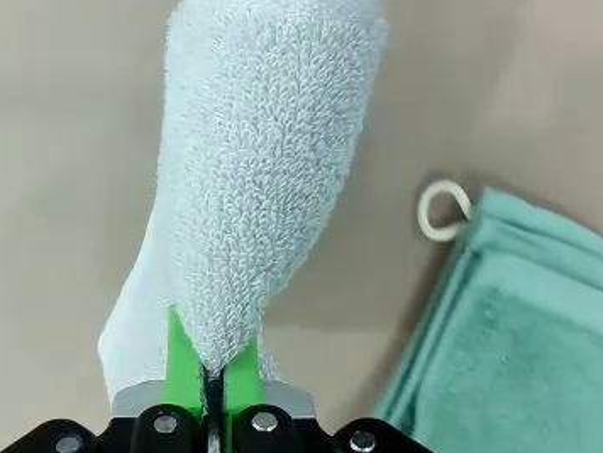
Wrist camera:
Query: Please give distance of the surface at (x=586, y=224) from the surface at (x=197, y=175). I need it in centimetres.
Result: 24.2 cm
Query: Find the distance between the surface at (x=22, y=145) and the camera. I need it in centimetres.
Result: 32.9 cm
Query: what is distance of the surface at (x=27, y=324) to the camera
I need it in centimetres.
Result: 33.8 cm
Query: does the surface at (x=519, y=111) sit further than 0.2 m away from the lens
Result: yes
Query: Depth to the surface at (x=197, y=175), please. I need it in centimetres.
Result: 12.9 cm
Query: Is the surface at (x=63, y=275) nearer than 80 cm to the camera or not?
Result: yes
